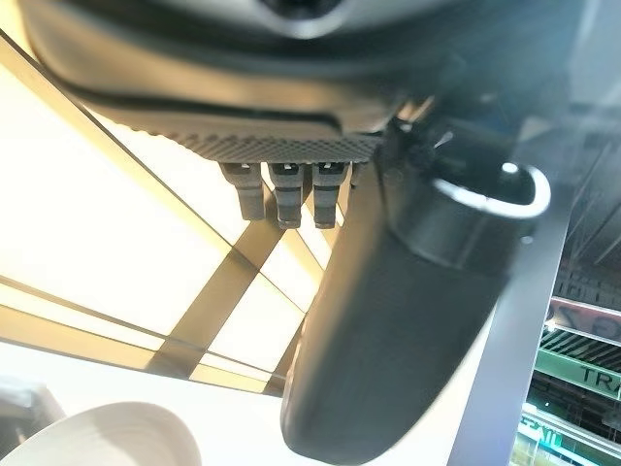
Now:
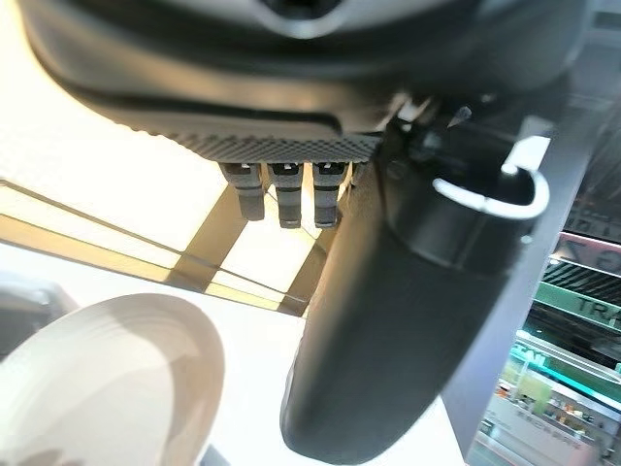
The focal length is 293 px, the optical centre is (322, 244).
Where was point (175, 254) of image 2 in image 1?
[159, 339]
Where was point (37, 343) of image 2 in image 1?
[18, 453]
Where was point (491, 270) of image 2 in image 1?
on the gripper
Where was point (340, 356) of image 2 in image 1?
on the gripper
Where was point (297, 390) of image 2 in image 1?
on the gripper
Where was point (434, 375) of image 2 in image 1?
on the gripper
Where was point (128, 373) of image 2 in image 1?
out of view
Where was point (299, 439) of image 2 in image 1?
on the gripper
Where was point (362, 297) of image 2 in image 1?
on the gripper
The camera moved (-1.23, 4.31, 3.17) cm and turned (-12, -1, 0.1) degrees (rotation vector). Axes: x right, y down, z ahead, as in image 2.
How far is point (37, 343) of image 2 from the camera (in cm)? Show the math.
Same point in image 1: (18, 453)
Lens distortion: too large to triangulate
Estimated depth ≈ 27.1 cm
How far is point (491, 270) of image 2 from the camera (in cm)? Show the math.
Same point in image 1: it moves with the camera, so can't triangulate
Estimated depth ≈ 6.0 cm
